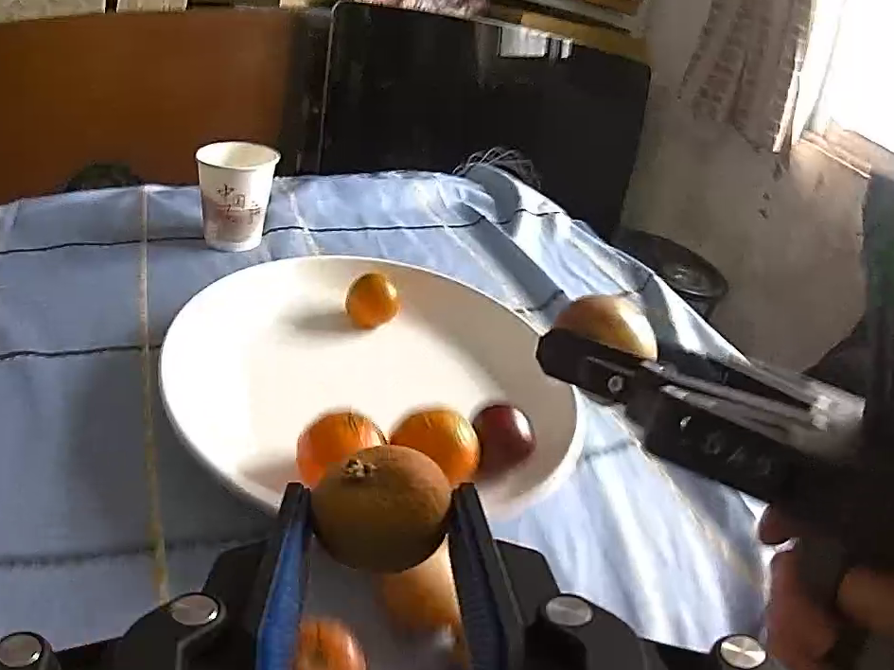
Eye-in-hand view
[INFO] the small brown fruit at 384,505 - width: 0.027 m.
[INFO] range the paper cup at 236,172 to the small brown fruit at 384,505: 0.413 m.
